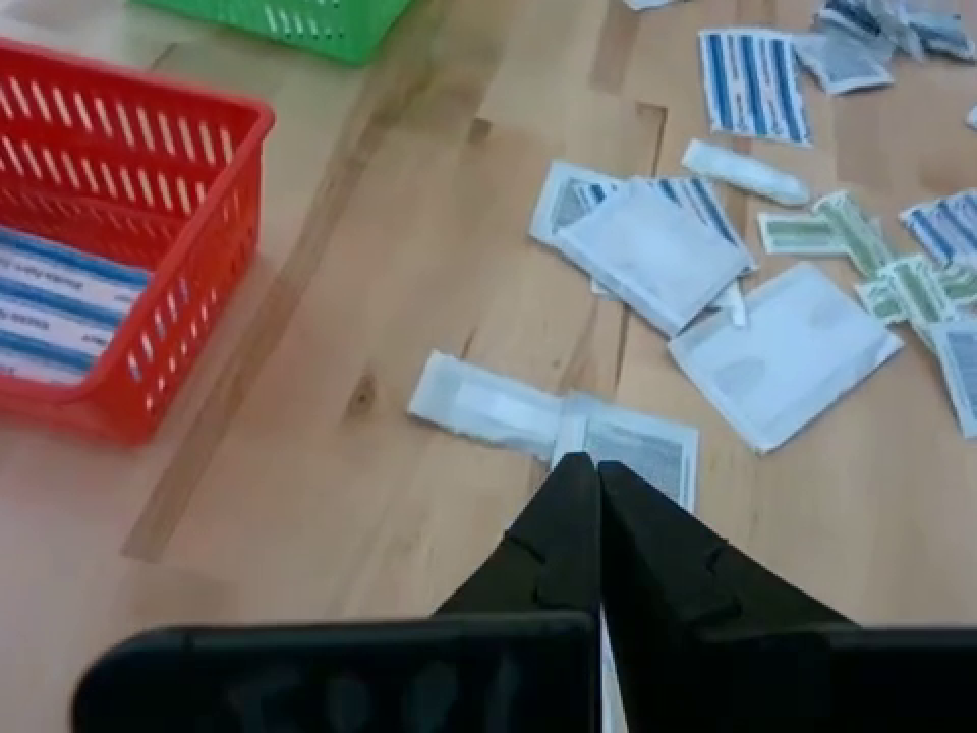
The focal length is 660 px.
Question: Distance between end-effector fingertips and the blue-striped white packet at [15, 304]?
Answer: 22 cm

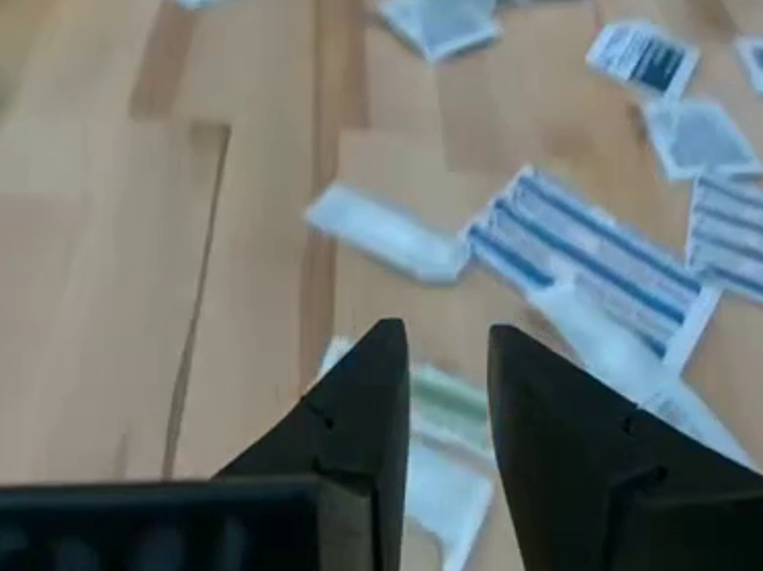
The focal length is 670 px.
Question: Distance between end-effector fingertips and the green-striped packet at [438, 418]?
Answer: 10 cm

